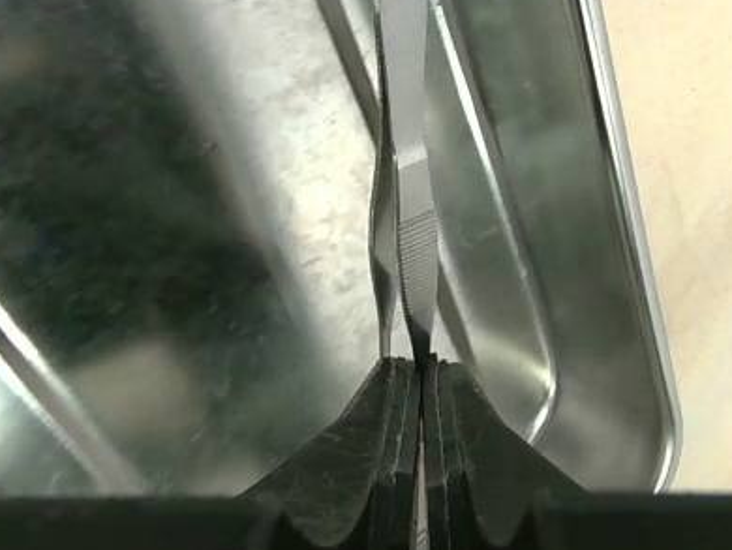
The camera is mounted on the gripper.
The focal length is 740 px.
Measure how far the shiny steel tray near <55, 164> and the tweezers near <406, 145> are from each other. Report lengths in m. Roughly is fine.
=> Looks like 0.07 m.
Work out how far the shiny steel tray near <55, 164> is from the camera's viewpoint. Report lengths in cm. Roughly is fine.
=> 14 cm from the camera.
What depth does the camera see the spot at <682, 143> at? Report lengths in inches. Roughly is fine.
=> 9 in from the camera.
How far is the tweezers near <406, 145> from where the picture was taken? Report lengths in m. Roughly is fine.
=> Roughly 0.12 m.
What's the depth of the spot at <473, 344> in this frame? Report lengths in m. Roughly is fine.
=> 0.21 m from the camera.
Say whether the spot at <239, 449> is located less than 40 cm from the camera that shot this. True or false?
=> True.
